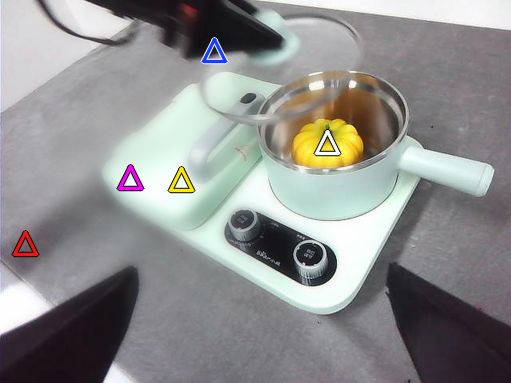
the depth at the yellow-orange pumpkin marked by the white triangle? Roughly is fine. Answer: 40cm
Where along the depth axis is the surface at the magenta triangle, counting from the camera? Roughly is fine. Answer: 45cm
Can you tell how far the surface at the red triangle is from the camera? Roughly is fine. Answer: 52cm
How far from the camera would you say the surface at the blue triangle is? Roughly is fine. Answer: 32cm
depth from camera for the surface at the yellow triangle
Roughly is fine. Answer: 43cm
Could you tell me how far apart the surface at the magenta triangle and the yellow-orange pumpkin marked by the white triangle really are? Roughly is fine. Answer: 24cm
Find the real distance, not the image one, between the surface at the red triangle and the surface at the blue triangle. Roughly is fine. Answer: 41cm
